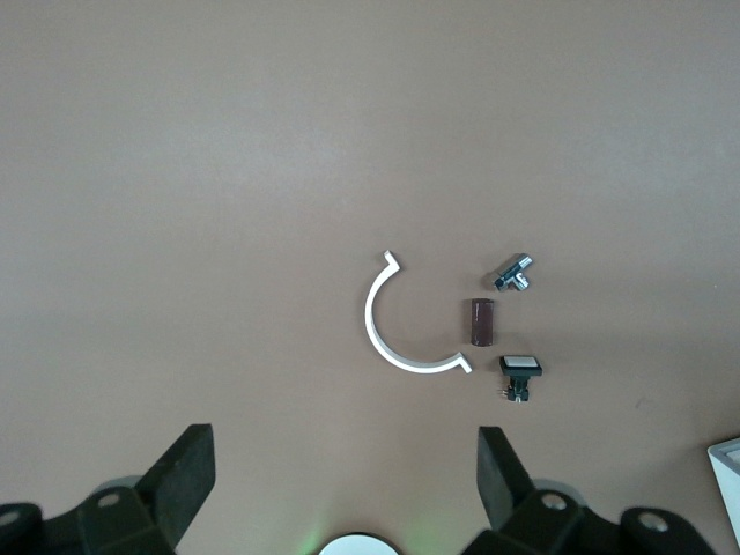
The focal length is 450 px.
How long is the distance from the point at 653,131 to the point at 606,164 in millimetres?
69

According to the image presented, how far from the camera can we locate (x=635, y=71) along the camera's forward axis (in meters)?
0.554

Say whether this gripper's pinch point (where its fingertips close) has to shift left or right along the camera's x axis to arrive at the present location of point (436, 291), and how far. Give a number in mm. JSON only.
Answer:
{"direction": "right", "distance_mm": 97}

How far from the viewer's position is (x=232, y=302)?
0.649m

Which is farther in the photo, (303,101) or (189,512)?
(303,101)

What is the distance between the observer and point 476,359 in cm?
63.2

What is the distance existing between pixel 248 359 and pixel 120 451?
270mm

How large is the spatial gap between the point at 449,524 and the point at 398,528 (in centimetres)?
7.8

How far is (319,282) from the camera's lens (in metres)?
0.633

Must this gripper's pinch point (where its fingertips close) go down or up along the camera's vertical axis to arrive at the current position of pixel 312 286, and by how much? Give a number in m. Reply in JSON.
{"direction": "up", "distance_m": 0.057}

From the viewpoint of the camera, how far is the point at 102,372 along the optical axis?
0.685 metres

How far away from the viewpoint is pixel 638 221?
0.583 meters

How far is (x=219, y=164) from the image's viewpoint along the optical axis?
2.026 feet

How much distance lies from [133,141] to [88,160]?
0.074 m

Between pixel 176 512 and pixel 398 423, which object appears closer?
pixel 176 512

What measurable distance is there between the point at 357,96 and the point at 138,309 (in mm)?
442

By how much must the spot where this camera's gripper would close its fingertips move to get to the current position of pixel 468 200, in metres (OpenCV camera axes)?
(0.137, -0.171, 0.433)

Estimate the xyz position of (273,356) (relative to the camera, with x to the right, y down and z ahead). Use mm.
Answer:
(-147, 109, 658)

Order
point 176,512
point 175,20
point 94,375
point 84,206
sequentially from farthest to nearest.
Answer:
1. point 94,375
2. point 84,206
3. point 175,20
4. point 176,512

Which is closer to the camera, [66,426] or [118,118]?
[118,118]

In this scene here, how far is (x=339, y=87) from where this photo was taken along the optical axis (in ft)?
1.925

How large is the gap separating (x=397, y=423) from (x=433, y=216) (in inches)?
11.99

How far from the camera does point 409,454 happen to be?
0.665 metres

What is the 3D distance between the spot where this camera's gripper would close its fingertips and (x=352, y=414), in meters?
0.516

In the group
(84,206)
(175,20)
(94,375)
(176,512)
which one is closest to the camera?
(176,512)

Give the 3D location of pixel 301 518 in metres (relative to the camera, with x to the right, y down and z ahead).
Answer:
(-0.114, 0.370, 0.699)

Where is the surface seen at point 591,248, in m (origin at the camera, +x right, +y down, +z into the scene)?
(0.290, -0.046, 0.593)
